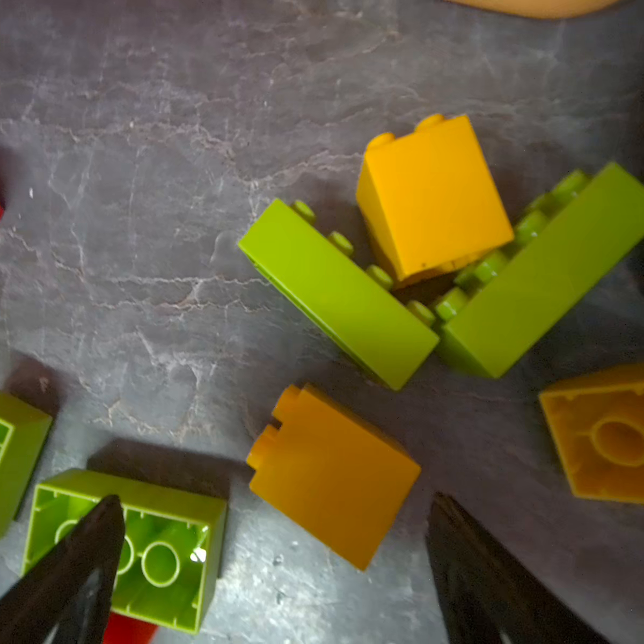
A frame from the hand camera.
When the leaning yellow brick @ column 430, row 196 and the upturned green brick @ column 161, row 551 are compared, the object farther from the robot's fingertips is the leaning yellow brick.
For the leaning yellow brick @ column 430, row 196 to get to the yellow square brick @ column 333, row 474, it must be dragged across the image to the left.
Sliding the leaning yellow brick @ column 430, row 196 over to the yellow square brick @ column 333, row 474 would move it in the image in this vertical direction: down.
